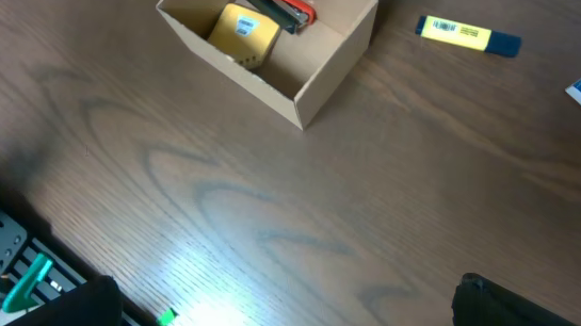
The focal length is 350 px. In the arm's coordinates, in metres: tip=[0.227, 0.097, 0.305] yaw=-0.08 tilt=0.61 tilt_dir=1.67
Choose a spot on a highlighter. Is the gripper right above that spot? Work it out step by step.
Highlighter: at (479, 38)
Going straight down, the gripper lands at: (318, 252)
Error right in the image ≈ 0.192 m
Error up in the image ≈ 0.247 m
Image right, in the arm's axes = (cos(yaw), sin(yaw)) = (cos(-0.08), sin(-0.08)) = (0.997, -0.080)
Image up, in the arm's axes = (-sin(yaw), cos(yaw)) = (0.080, 0.997)
Move = error right · image right + error up · image up = 0.192 · (0.997, -0.080) + 0.247 · (0.080, 0.997) = (0.211, 0.231) m
Target = tip + move = (0.227, 0.097) + (0.211, 0.231) = (0.438, 0.328) m
Length of the move = √(0.211² + 0.231²) = 0.313 m
Lined up (within 0.02 m)? 0.313 ≥ 0.02, so no
